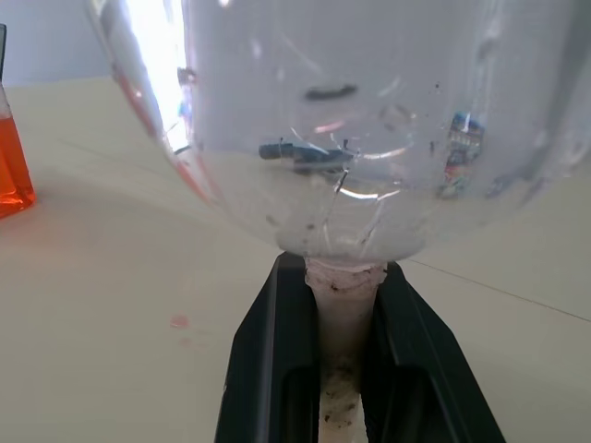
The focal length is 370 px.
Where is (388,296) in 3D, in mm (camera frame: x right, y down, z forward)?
(18, 14, 69)

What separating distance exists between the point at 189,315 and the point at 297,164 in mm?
116

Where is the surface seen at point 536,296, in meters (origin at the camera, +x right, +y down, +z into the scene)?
(0.122, 0.037, 0.180)

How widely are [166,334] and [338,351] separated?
3.87 inches

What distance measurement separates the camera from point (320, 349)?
69mm

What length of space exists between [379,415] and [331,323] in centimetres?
1.8

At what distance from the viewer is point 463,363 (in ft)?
0.198

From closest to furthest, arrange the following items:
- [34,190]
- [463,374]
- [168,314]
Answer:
[463,374]
[168,314]
[34,190]

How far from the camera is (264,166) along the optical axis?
6.0 centimetres

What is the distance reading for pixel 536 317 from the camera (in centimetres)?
16.7

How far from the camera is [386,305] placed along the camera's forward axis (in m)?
0.067

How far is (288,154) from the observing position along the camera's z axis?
2.35 inches

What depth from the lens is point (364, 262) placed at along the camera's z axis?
2.41 inches

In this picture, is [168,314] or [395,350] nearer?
[395,350]

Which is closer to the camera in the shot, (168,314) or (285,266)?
(285,266)

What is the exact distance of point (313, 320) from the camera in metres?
0.064

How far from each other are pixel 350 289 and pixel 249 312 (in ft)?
0.062

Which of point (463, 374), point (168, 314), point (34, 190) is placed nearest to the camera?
point (463, 374)

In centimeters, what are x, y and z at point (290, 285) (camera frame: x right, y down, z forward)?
(0.0, 1.2, 6.9)

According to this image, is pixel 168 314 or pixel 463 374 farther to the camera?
pixel 168 314

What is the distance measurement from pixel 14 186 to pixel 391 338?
25.6 cm

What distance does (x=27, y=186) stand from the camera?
0.761ft
